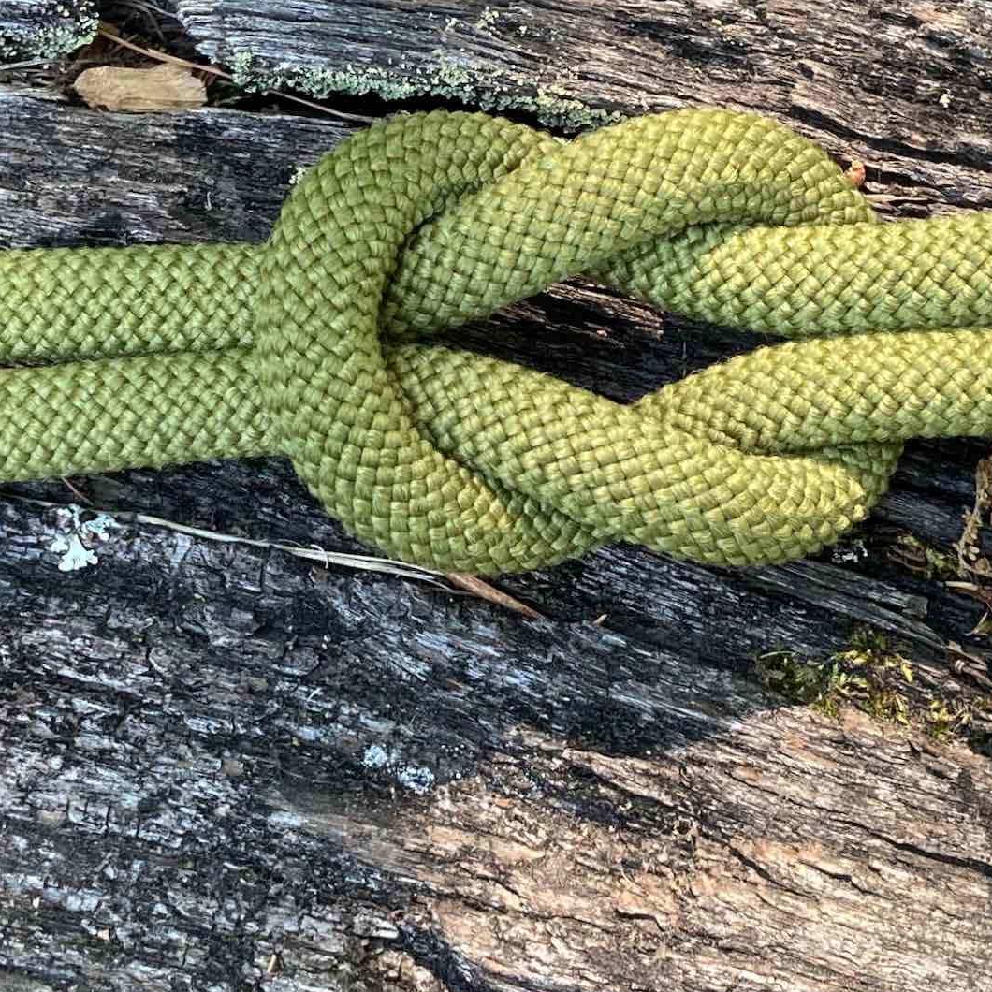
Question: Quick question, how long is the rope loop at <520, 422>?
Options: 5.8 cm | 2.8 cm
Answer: 5.8 cm

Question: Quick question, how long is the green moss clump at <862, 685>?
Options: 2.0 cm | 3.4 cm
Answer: 2.0 cm

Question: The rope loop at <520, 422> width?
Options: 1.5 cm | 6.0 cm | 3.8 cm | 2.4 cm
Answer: 3.8 cm

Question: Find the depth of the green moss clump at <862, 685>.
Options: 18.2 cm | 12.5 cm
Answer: 18.2 cm

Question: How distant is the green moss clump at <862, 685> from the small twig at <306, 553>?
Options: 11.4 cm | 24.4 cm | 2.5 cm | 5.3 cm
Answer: 5.3 cm

